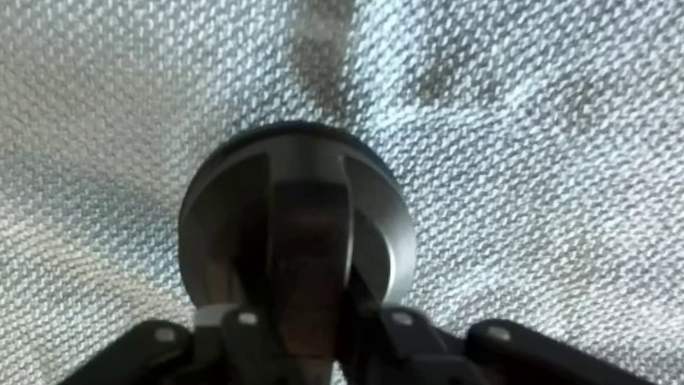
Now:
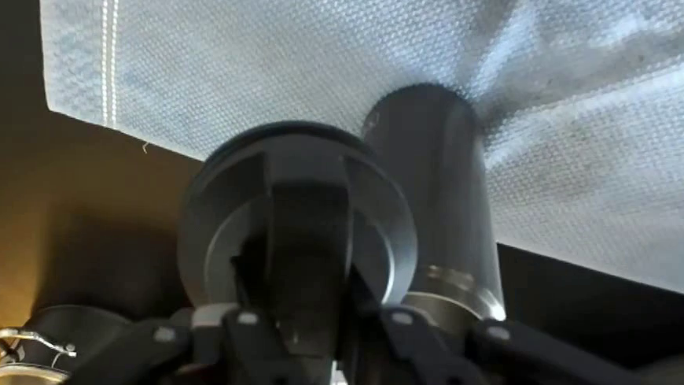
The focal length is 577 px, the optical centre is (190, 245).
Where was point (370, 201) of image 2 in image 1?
moved
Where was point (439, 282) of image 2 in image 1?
out of view
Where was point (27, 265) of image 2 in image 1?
out of view
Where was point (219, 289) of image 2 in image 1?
moved
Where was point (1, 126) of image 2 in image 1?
out of view
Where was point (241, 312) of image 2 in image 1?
on the gripper
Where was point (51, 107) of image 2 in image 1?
out of view
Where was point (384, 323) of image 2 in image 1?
on the gripper
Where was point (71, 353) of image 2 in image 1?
out of view
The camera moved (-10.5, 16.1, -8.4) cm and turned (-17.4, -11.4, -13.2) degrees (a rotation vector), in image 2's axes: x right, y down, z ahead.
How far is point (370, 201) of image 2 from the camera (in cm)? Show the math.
Same point in image 1: it moved, so can't triangulate
Depth by eye ≈ 17.1 cm
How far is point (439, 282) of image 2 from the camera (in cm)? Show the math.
Same point in image 1: out of view, so can't triangulate
Depth by eye ≈ 27.2 cm
